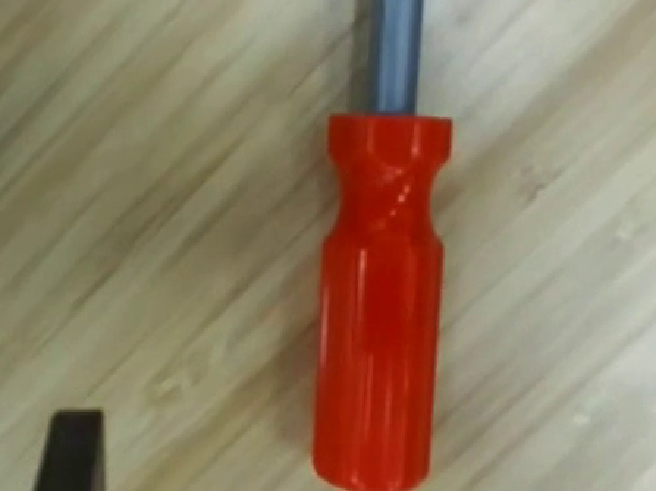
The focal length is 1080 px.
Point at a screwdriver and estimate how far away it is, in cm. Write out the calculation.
Location: (383, 302)
Opposite edges: (334, 169), (438, 175)
Size in pixels = √((438 − 334)² + (175 − 169)²) = 104 px
True size ≈ 2.1 cm
Distance from the camera = focal length × true size ÷ size in pixels = 1080 × 2.1 ÷ 104 = 21.8 cm
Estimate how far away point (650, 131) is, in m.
0.23
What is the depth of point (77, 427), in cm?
14.8
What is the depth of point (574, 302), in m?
0.24
